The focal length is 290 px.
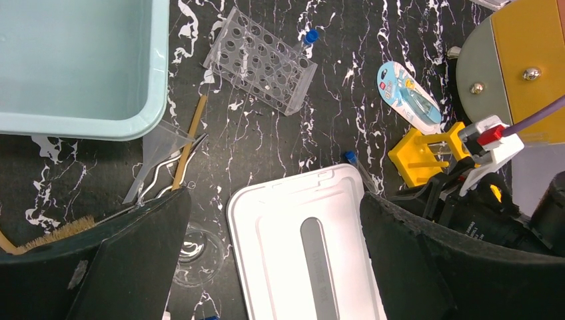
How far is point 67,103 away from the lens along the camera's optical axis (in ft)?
0.978

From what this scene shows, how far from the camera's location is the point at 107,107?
312 millimetres

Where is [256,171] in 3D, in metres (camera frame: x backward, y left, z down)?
(-0.388, 0.028, 0.011)

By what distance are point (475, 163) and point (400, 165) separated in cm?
16.7

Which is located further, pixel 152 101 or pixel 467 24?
pixel 467 24

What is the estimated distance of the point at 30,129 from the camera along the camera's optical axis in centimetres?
17.4

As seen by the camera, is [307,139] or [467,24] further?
[467,24]

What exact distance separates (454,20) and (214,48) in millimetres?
509

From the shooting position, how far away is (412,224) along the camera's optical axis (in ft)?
0.324

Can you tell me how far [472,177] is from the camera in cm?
29.3

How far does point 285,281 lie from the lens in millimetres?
385

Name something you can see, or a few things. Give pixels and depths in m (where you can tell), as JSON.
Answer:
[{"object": "glass funnel", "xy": [156, 150]}, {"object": "clear rack", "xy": [260, 60]}, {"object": "blister pack", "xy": [408, 93], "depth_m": 0.491}, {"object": "teal bin", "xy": [158, 67], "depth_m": 0.205}, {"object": "thin rod", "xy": [189, 137], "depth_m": 0.333}, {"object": "flask", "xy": [196, 247], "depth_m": 0.352}]

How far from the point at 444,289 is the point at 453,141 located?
1.361 feet

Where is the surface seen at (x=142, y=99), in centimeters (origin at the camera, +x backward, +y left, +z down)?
(-21.1, 9.9, -4.6)

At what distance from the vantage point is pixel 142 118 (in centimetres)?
20.0

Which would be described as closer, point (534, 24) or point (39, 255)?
point (39, 255)

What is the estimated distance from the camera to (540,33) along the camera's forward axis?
0.418 meters

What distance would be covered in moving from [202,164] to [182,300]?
16.5cm
